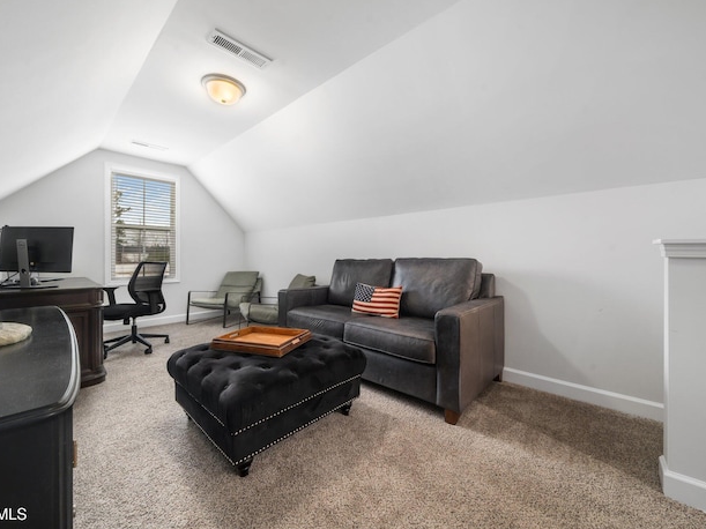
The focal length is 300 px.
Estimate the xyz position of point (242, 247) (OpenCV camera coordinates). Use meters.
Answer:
(-2.09, -0.32, 5.60)

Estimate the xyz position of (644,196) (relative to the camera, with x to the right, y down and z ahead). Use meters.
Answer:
(1.93, -0.45, 1.96)

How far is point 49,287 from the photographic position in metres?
2.39

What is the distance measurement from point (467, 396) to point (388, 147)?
6.94 feet

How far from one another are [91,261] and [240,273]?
76.0 inches

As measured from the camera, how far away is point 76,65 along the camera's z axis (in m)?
1.79

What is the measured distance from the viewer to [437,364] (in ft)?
6.18

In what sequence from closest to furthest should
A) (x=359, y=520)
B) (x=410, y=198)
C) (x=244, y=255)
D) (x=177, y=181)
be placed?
1. (x=359, y=520)
2. (x=410, y=198)
3. (x=177, y=181)
4. (x=244, y=255)

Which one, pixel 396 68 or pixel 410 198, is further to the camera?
pixel 410 198

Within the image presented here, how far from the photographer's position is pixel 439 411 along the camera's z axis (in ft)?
6.62

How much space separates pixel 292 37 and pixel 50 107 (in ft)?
5.77

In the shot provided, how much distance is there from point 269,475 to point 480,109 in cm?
256

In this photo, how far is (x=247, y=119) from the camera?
3115mm

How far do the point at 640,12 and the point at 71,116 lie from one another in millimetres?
3828

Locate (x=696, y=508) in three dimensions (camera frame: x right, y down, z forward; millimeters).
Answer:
(1432, 1019, 1244)

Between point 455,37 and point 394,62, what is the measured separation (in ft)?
1.41

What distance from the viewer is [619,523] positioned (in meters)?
1.17

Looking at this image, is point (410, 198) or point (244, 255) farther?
point (244, 255)

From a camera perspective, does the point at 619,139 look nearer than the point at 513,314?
Yes

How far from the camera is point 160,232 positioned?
4558 millimetres

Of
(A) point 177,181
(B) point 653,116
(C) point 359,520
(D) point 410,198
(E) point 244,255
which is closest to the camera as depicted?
(C) point 359,520

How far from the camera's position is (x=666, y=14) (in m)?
1.38

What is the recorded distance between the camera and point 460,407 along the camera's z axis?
1.81 metres
